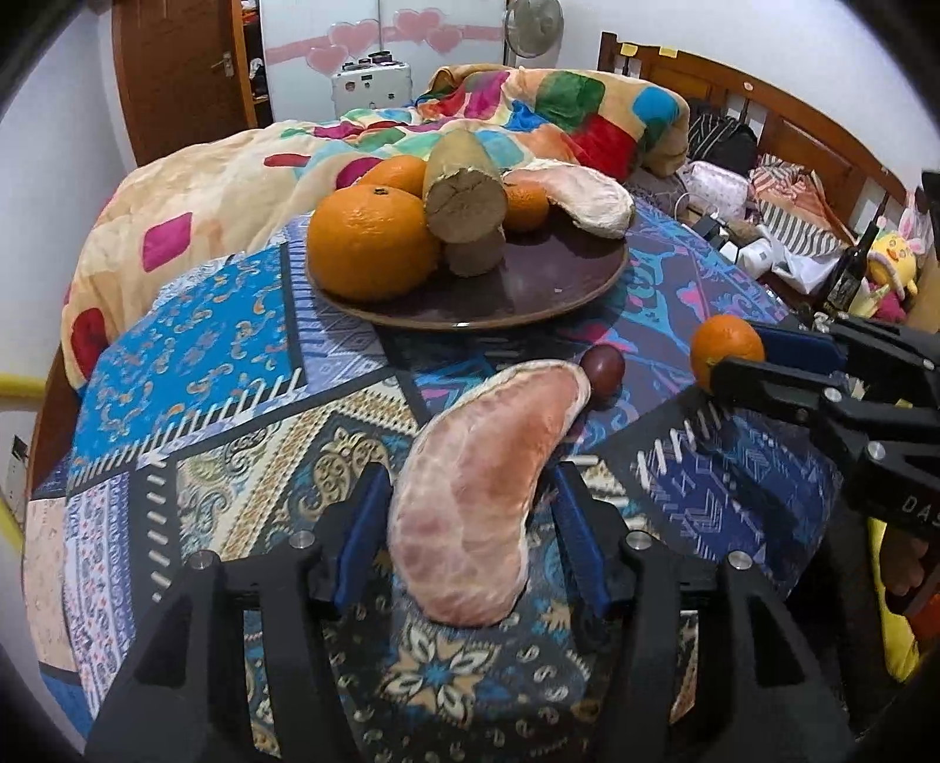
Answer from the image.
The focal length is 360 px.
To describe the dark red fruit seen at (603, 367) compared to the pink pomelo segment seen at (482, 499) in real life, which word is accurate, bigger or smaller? smaller
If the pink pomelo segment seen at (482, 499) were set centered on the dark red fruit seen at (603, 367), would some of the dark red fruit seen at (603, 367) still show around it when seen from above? no
